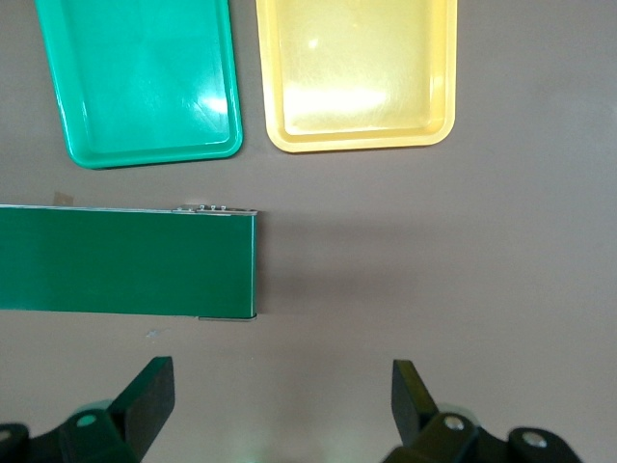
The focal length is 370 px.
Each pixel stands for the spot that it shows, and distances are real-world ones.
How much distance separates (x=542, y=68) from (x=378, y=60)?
0.772 ft

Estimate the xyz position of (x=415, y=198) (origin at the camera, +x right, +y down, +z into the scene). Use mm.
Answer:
(157, -53, 564)

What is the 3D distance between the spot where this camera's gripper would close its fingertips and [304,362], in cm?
48.1

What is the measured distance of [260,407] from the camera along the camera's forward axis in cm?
63.7

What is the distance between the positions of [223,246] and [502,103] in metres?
0.449

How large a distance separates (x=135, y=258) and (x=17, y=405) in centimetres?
38.8

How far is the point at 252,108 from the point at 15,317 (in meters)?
0.513

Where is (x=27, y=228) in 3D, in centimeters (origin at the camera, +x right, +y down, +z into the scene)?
(-38.7, -0.7, 50.4)

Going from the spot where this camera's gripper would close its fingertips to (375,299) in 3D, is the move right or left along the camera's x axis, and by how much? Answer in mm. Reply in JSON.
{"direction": "right", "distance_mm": 114}

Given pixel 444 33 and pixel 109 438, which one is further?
pixel 444 33

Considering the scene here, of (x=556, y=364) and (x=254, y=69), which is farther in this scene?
(x=556, y=364)

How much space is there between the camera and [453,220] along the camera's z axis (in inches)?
22.49

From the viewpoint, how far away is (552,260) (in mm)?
585

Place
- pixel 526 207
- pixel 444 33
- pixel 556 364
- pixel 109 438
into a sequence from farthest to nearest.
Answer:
pixel 556 364 → pixel 526 207 → pixel 444 33 → pixel 109 438

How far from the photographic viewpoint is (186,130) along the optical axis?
0.545 metres

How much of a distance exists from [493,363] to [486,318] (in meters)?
0.082

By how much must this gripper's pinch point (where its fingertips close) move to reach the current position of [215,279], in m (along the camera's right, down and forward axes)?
(-0.123, 0.005, 0.358)

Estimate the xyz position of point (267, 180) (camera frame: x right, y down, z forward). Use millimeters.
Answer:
(-65, -78, 559)

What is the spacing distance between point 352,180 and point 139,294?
348 millimetres

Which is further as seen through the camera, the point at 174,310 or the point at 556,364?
the point at 556,364

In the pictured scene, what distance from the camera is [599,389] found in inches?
24.82

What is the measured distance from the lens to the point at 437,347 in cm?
61.4

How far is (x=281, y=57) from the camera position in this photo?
0.523 metres

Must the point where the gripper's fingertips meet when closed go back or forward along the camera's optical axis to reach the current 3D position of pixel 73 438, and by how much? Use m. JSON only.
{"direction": "back", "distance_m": 0.065}

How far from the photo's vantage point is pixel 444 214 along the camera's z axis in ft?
1.869

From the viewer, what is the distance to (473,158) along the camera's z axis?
0.553 meters

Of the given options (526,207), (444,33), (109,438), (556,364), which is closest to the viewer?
(109,438)
